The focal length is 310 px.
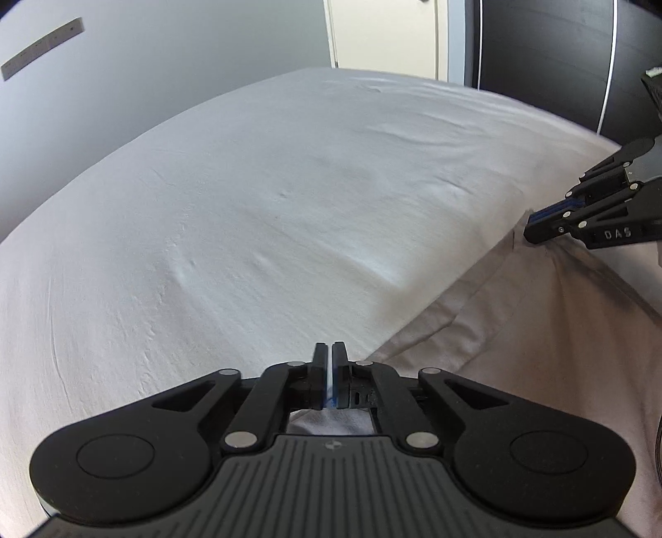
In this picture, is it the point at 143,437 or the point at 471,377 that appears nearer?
the point at 143,437

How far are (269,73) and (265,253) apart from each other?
1696mm

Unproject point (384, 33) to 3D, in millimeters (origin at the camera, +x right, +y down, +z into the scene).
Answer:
(300, -1409, 1366)

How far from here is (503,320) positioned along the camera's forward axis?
0.22 metres

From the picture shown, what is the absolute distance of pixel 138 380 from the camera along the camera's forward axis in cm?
21.8

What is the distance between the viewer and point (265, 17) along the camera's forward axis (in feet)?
4.14

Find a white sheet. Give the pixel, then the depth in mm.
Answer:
[269, 198], 362 mm

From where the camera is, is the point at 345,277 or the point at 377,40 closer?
the point at 345,277

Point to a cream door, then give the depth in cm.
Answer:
(384, 37), 138.3 cm

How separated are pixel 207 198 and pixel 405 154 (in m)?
0.28

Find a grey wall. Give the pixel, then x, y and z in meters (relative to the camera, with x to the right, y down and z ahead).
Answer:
(145,62), at (-0.892, -1.011, 0.987)

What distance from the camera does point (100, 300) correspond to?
0.28m

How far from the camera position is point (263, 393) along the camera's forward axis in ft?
0.27

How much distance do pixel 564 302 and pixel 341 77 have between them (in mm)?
812

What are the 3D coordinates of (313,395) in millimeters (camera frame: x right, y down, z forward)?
(-7, 42, 102)

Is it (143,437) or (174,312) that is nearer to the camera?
(143,437)

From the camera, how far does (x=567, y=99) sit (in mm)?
959

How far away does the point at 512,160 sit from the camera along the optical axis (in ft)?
1.25

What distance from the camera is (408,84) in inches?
25.66

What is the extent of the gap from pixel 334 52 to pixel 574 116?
5.046 feet

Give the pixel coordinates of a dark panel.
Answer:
(558, 62)

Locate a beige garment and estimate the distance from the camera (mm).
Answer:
(516, 331), 212 mm
